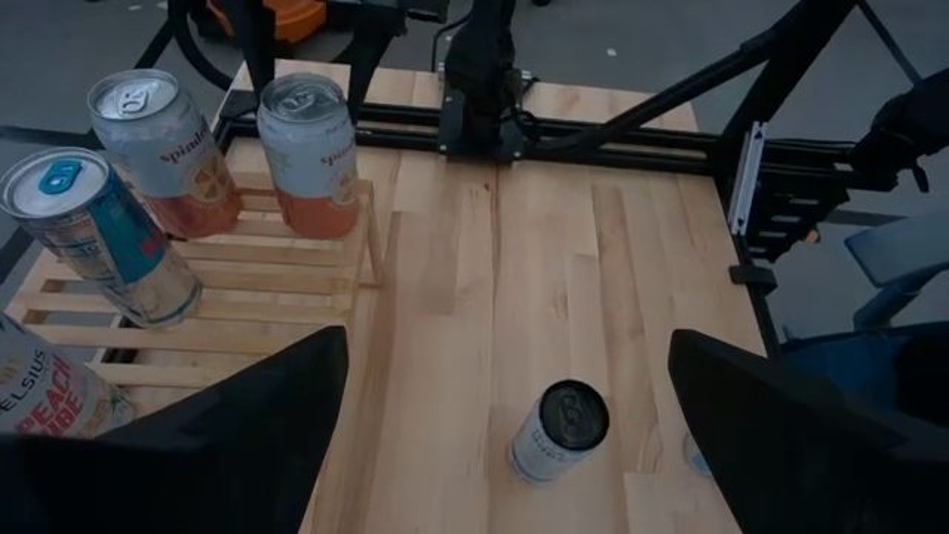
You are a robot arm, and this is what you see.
Q1. If air were blown at the lid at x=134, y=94 from the outside inward toward the photo's middle, which way would the lid be pushed, left or right?
A1. right

Q2. Seen from the wrist camera, if a straight sideways move brings the gripper against the lid, which side of the lid, left or right, stays untouched?
A2. left

